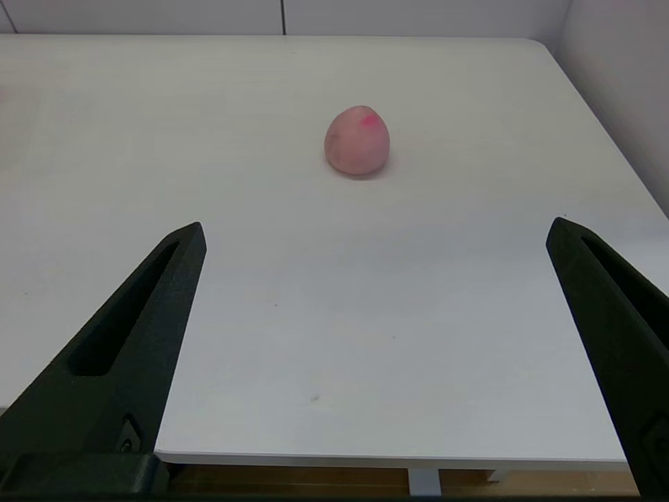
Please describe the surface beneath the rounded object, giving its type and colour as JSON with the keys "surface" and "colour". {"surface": "tabletop", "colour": "white"}
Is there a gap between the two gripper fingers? Yes, the two gripper fingers are apart.
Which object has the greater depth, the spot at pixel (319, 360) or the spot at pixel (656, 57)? the spot at pixel (656, 57)
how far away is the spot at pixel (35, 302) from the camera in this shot 316 mm
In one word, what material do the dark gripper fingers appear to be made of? Plastic
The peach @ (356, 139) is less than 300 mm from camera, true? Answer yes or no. no
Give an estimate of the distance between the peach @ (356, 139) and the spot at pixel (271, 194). 88 mm
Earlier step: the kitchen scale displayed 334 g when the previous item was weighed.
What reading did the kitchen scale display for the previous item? It displayed 334 g.
